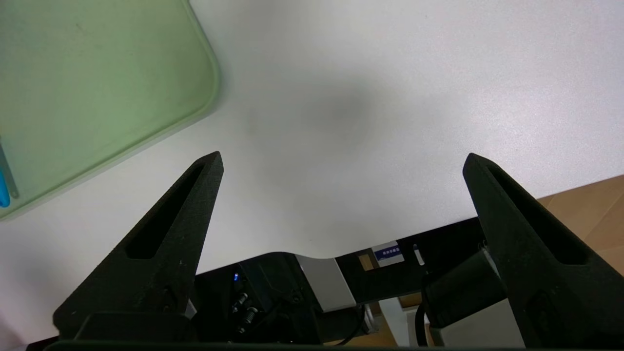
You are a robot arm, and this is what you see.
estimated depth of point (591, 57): 20.2 centimetres
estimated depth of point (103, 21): 26.8 centimetres
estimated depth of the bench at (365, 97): 24.2 centimetres
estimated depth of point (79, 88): 29.5 centimetres
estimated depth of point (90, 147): 31.4 centimetres
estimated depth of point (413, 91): 23.3 centimetres
